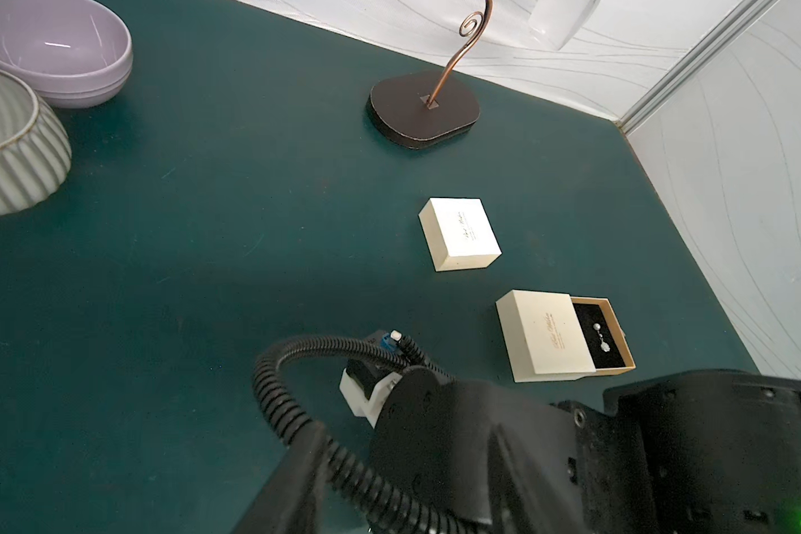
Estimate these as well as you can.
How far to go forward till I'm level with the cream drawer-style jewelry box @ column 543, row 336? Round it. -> It's 27 cm.
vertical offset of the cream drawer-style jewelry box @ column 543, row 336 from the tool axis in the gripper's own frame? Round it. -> Go 20 cm down.
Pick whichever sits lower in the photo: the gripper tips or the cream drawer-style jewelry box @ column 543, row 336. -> The gripper tips are lower in the photo.
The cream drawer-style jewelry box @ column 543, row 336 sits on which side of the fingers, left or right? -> The cream drawer-style jewelry box @ column 543, row 336? right.
